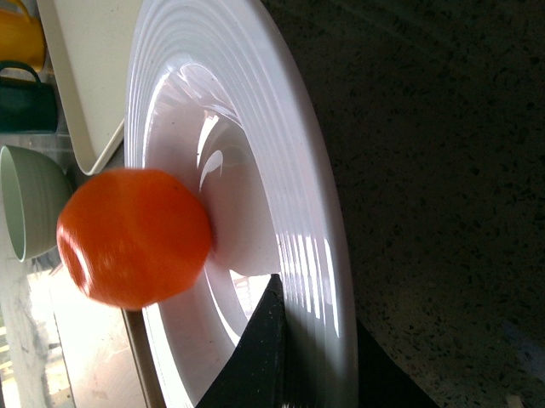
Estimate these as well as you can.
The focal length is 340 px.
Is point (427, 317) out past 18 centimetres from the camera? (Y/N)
N
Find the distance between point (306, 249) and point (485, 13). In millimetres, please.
86 millimetres
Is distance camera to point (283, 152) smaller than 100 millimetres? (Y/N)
Y
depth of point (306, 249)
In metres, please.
0.067 metres
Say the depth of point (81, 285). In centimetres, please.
14.9 centimetres
